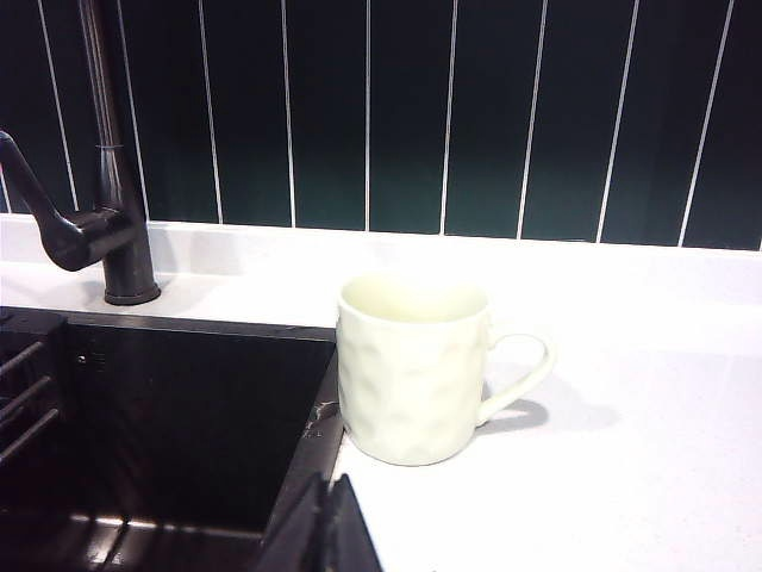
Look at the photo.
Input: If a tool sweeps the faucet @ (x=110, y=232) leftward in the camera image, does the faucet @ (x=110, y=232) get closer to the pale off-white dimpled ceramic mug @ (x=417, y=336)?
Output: no
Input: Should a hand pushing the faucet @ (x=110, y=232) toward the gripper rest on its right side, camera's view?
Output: no
